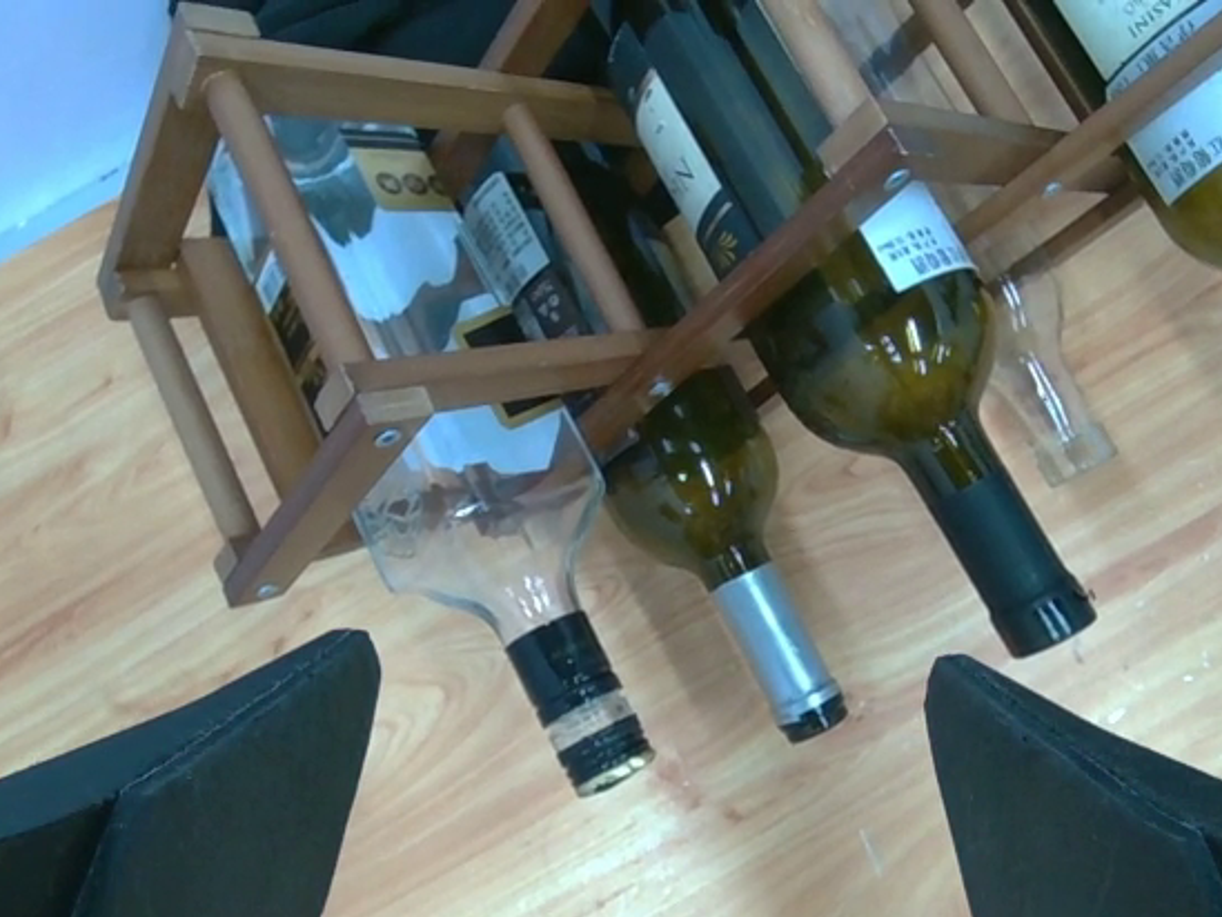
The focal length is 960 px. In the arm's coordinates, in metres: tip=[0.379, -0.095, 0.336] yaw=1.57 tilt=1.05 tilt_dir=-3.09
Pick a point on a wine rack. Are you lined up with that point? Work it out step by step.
Wine rack: at (230, 79)
Where the gripper would land if it went straight down: (712, 702)
Gap right in the picture ≈ -0.125 m
Gap up in the picture ≈ 0.160 m
Picture right, in the arm's axes = (cos(yaw), sin(yaw)) = (cos(1.57), sin(1.57)) = (0.001, 1.000)
Picture up, in the arm's axes = (-sin(yaw), cos(yaw)) = (-1.000, 0.001)
Move = gap right × picture right + gap up × picture up = -0.125 × (0.001, 1.000) + 0.160 × (-1.000, 0.001) = (-0.160, -0.125) m
New position = tip + move = (0.379, -0.095) + (-0.160, -0.125) = (0.219, -0.220) m
Distance to move = √((-0.160)² + (-0.125)²) = 0.203 m
Lined up (within 0.02 m)? 0.203 ≥ 0.02, so no
